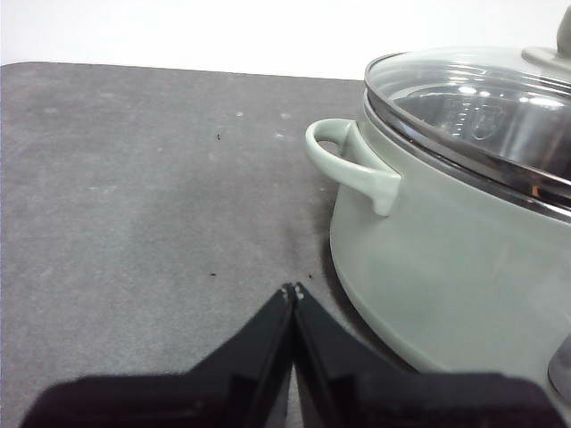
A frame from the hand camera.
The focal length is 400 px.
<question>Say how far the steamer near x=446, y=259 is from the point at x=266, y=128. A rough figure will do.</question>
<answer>About 15 in.</answer>
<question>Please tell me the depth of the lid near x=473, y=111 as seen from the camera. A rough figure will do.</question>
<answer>About 13 in.</answer>
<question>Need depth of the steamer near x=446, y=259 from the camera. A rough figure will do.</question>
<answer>About 7 in.</answer>
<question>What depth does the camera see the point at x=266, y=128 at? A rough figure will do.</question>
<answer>About 21 in.</answer>
